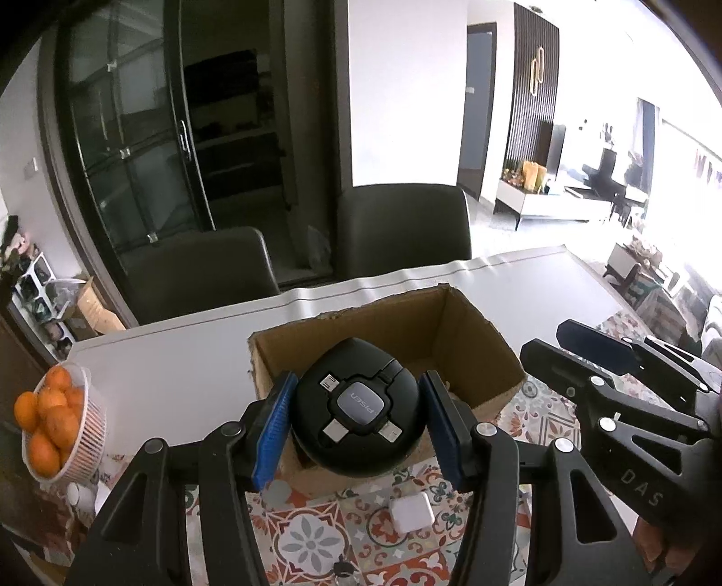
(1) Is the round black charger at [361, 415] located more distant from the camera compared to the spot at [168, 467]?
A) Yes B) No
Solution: A
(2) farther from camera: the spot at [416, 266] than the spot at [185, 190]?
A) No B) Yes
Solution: A
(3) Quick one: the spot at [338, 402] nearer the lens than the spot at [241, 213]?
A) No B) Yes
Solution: B
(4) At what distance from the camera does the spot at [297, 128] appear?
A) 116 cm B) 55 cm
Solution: A
